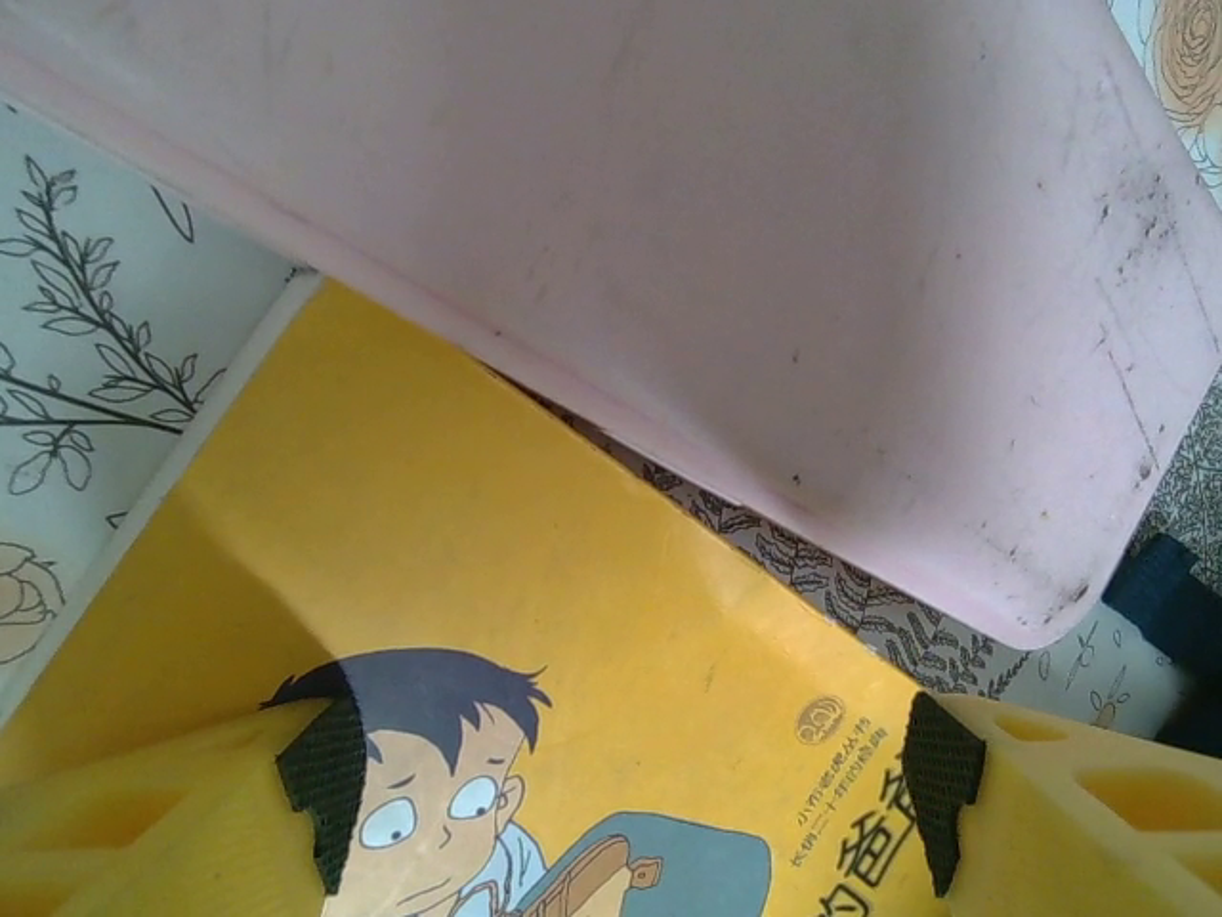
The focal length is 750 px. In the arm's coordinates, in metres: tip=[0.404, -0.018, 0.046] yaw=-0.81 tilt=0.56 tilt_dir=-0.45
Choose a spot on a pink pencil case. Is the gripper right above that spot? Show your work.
Pink pencil case: at (667, 247)
Spot straight below the gripper: (572, 672)
Gap right in the picture ≈ 0.011 m
Gap up in the picture ≈ 0.059 m
Picture right, in the arm's axes = (cos(yaw), sin(yaw)) = (cos(-0.81), sin(-0.81)) = (0.689, -0.724)
Picture up, in the arm's axes = (-sin(yaw), cos(yaw)) = (0.724, 0.689)
Move = gap right · picture right + gap up · picture up = 0.011 · (0.689, -0.724) + 0.059 · (0.724, 0.689) = (0.050, 0.033) m
Target = tip + move = (0.404, -0.018) + (0.050, 0.033) = (0.454, 0.015) m
Distance to move = √(0.050² + 0.033²) = 0.060 m
Lined up (within 0.02 m)? 0.060 ≥ 0.02, so no
